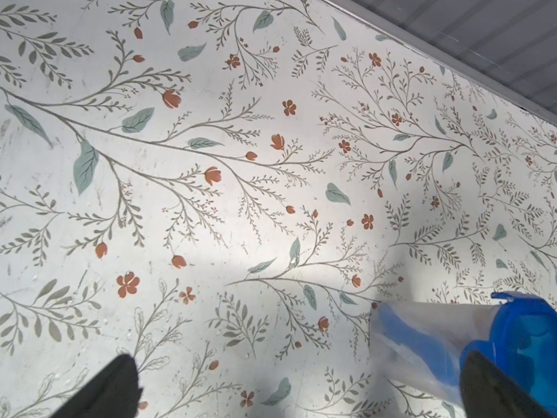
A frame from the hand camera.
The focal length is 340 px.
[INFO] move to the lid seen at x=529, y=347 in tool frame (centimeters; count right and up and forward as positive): (15.8, -11.0, 9.2)
